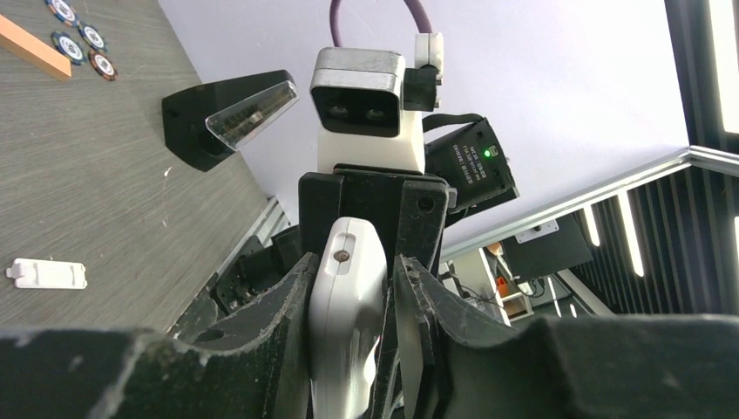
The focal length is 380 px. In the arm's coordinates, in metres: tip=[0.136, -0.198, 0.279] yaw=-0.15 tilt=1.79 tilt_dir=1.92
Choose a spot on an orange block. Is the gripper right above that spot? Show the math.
Orange block: at (19, 41)
Where the gripper would land: left of the picture
Error right in the picture ≈ -0.232 m, after correcting for the viewing angle (in raw pixels, the point is right of the landing spot)
Error up in the picture ≈ 0.260 m
Picture right, in the arm's axes = (cos(yaw), sin(yaw)) = (cos(-0.15), sin(-0.15)) = (0.989, -0.149)
Picture up, in the arm's axes = (-sin(yaw), cos(yaw)) = (0.149, 0.989)
Move = error right × picture right + error up × picture up = -0.232 × (0.989, -0.149) + 0.260 × (0.149, 0.989) = (-0.191, 0.292) m
Target = tip + move = (0.136, -0.198) + (-0.191, 0.292) = (-0.055, 0.094) m
Distance to move = √((-0.191)² + 0.292²) = 0.349 m
Lined up (within 0.02 m)? 0.349 ≥ 0.02, so no
